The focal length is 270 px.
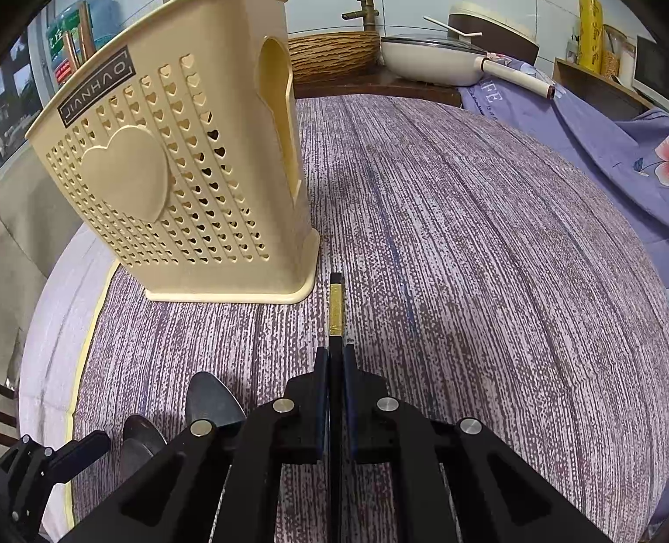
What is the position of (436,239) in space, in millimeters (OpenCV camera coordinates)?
(69, -22, 172)

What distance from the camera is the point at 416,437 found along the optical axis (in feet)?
0.196

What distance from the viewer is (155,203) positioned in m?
0.097

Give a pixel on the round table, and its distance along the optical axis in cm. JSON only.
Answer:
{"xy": [490, 253], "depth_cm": 15.9}

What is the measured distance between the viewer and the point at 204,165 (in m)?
0.084

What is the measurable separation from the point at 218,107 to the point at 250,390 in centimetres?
12.4

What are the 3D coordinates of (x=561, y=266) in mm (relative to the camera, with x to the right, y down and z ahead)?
(168, -7, 146)

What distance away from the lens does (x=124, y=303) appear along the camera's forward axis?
0.169 m

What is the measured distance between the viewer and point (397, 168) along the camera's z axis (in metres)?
0.237

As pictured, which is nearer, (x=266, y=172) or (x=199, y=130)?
(x=199, y=130)

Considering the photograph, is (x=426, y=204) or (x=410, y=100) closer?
(x=426, y=204)

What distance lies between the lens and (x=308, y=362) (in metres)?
0.129

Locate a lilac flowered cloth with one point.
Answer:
(621, 144)

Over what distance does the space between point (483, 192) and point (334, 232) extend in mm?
141

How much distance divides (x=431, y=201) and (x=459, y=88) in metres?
0.542

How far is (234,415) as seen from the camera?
101 mm

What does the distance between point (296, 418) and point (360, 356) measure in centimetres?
6.0

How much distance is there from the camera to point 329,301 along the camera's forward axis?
0.497ft

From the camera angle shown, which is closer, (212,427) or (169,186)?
(212,427)

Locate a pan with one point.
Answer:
(429, 57)

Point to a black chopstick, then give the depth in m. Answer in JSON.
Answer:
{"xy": [336, 305], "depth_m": 0.135}

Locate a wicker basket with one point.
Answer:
[332,52]
